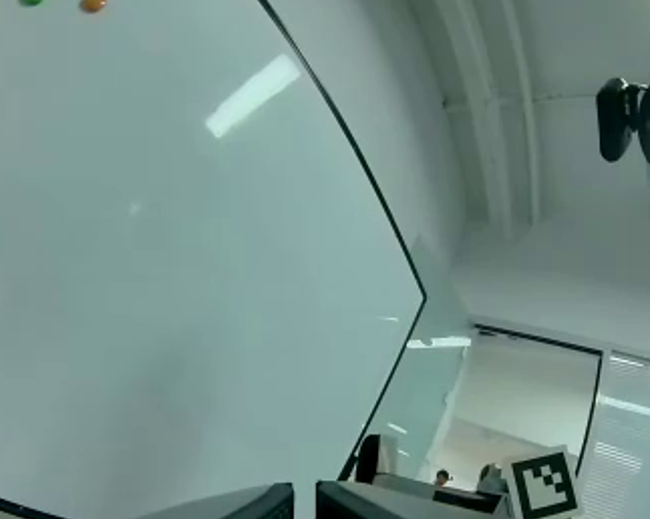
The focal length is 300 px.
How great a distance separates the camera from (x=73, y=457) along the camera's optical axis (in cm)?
26.2

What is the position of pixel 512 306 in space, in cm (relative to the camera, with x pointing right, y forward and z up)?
(143.5, 214.1, -30.0)

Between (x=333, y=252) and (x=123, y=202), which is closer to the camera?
(x=123, y=202)

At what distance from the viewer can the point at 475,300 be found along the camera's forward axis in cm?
229.8

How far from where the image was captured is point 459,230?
262.6 centimetres

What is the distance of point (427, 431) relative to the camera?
1.61 m

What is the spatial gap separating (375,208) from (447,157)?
1.81 meters

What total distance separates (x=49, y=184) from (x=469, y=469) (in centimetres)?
257.8

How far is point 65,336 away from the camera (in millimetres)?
285

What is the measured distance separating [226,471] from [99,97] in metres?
0.62

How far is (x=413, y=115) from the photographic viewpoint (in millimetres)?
1783

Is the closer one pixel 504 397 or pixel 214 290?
pixel 214 290

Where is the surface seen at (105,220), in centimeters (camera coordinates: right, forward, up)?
(-27.1, 33.4, 6.2)

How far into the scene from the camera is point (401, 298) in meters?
0.90

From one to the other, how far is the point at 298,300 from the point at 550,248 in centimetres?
251.8

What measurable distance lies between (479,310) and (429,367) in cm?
88.8

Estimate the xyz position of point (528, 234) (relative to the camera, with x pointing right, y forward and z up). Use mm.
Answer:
(1711, 2406, 281)

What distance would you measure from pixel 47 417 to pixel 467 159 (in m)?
2.82

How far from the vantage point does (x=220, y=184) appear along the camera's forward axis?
1.514ft

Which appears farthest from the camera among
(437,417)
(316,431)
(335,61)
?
(437,417)

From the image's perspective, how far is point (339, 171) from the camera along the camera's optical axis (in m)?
0.67

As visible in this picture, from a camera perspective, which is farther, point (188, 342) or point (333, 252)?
point (333, 252)

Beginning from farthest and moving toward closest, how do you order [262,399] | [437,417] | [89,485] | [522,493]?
[437,417]
[262,399]
[89,485]
[522,493]
